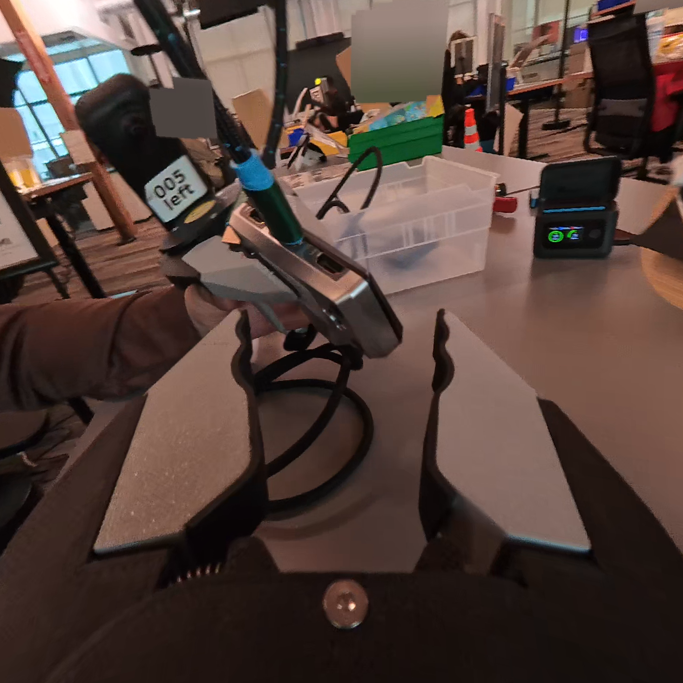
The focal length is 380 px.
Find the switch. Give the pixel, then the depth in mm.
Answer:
(322, 285), 133 mm

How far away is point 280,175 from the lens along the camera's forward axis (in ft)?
4.826

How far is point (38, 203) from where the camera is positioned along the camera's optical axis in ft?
7.164

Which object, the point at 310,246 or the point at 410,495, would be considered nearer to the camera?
the point at 310,246

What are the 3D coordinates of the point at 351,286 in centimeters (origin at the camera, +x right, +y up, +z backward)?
(0.4, 1.9, -12.7)

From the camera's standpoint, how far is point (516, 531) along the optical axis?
0.062m

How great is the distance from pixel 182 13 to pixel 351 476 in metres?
1.755

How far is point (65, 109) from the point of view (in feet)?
13.752

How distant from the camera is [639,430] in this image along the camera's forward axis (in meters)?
0.219

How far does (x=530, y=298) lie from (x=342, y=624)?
373 mm

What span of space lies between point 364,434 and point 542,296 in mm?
235

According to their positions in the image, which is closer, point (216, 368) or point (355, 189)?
point (216, 368)

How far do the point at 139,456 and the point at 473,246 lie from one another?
1.326 feet

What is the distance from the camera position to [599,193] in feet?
1.344

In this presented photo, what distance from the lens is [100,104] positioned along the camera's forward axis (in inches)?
8.29

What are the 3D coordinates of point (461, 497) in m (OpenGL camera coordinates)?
(0.022, -0.028, -0.067)

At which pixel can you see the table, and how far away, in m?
(574,358), 0.281 m

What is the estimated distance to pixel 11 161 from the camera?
1.980 meters

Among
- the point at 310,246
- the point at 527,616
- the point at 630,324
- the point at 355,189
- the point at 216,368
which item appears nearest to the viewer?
the point at 527,616
